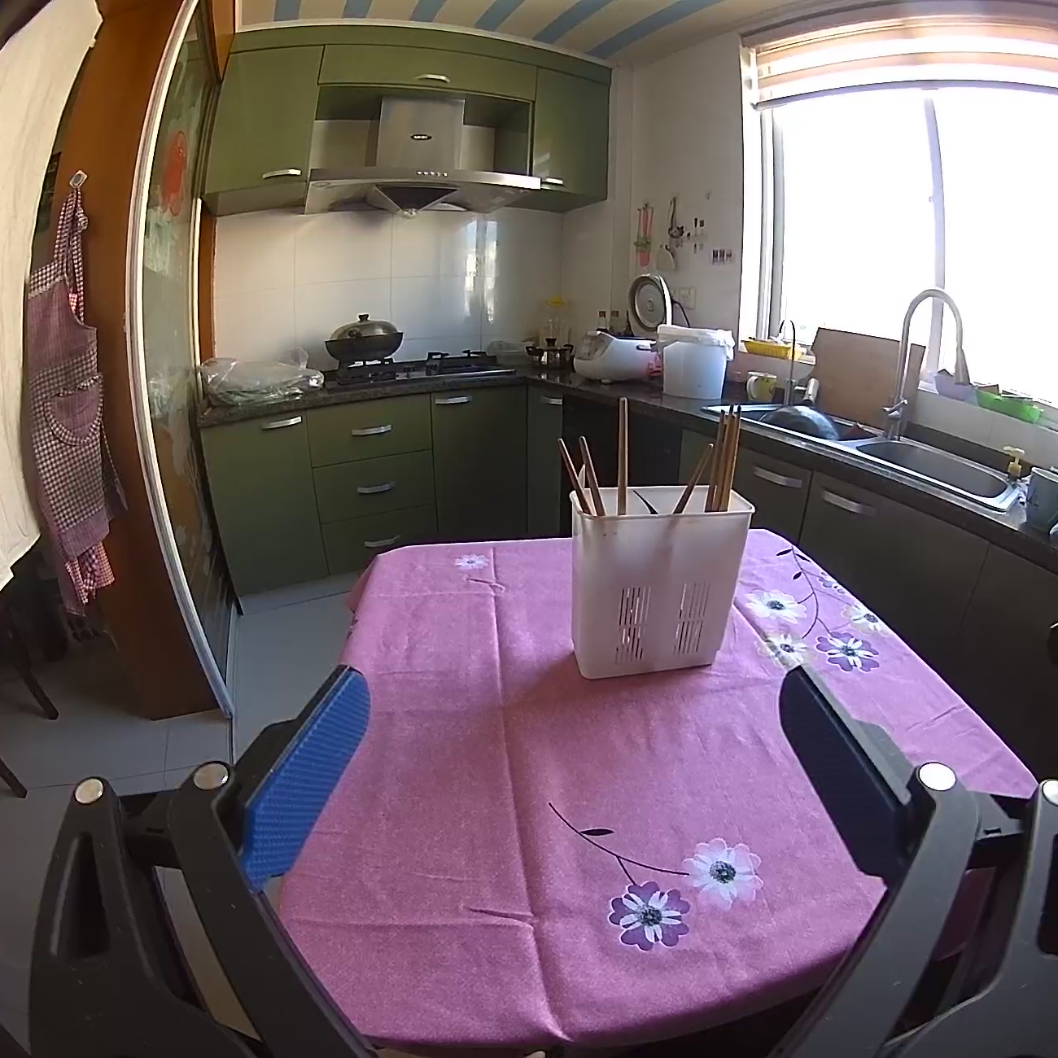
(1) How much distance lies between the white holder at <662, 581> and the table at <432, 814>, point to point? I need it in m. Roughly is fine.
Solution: The distance is about 0.25 m.
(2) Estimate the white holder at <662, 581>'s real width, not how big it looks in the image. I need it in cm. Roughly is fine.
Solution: The white holder at <662, 581>: about 14 cm.
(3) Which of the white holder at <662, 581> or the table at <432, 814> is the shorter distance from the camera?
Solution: The table, by the look of it.
